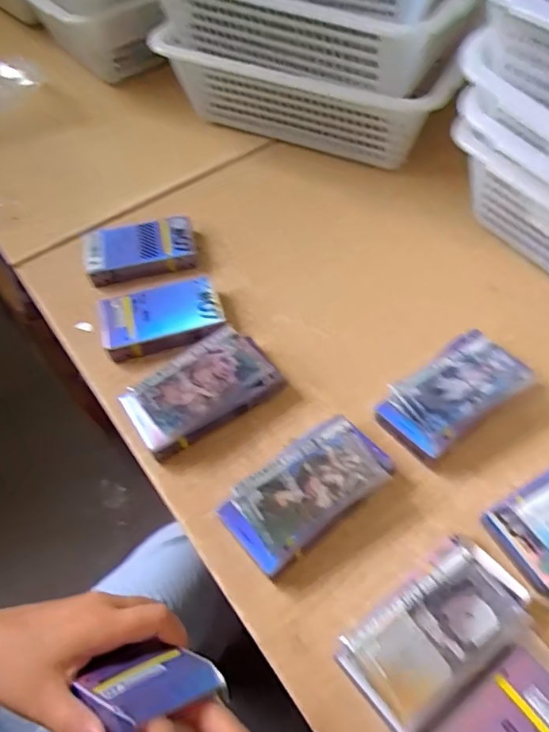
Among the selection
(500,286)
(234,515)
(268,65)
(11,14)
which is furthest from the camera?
(11,14)

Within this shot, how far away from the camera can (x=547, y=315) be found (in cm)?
49.4

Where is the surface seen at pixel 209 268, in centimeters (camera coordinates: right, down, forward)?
(-6.6, -9.9, 54.5)

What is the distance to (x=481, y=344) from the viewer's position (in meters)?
0.452

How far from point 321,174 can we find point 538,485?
425 millimetres

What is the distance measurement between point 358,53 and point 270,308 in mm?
258

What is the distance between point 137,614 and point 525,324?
1.311 feet

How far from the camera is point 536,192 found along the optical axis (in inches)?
18.32

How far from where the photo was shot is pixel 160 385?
0.434 meters

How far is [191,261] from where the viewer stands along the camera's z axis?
554mm

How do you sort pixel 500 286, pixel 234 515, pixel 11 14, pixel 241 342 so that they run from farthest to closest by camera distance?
pixel 11 14 > pixel 500 286 > pixel 241 342 > pixel 234 515

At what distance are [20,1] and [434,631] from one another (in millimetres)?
1060

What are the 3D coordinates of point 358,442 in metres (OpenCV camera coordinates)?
(0.063, 0.058, 0.400)

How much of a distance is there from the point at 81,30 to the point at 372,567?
795 mm

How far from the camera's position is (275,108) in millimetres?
640

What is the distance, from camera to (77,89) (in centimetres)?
81.1

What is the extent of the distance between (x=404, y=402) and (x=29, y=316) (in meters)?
0.780

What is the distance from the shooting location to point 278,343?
0.501 metres

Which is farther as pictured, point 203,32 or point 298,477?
point 203,32

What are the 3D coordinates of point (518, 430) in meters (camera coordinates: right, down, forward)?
(0.198, 0.052, 0.438)

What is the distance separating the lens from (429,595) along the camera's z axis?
339mm

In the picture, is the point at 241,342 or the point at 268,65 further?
the point at 268,65

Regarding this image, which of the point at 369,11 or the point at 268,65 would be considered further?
the point at 268,65
